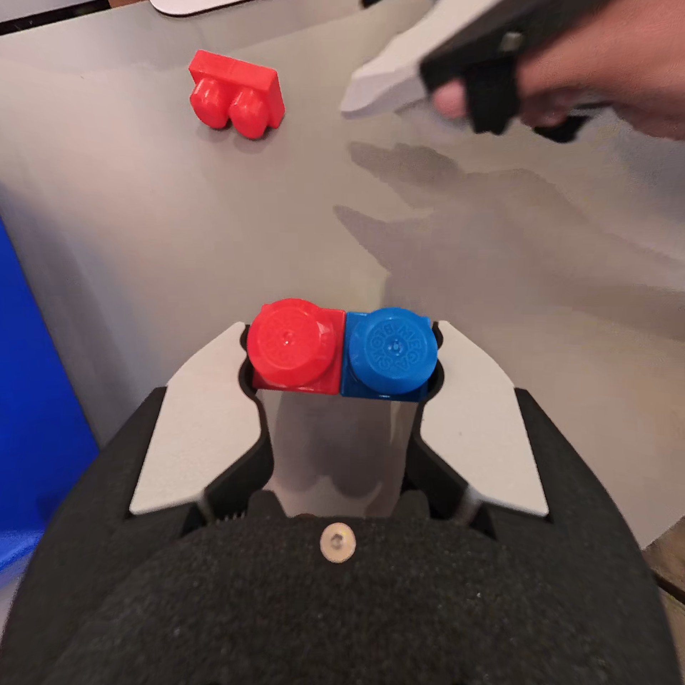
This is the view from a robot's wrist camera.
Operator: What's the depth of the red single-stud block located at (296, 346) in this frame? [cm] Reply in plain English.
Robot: The distance between the camera and the red single-stud block located at (296, 346) comes out to 8.4 cm.
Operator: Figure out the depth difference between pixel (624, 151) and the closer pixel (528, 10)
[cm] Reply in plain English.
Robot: The extra depth of pixel (624, 151) over pixel (528, 10) is 14.0 cm.
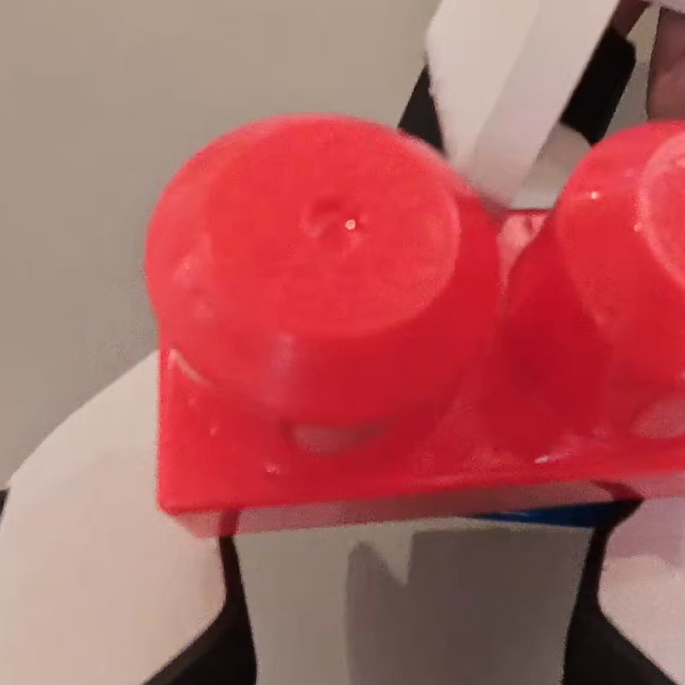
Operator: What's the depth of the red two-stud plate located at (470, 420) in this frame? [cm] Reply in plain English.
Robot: The distance between the camera and the red two-stud plate located at (470, 420) comes out to 6.7 cm.
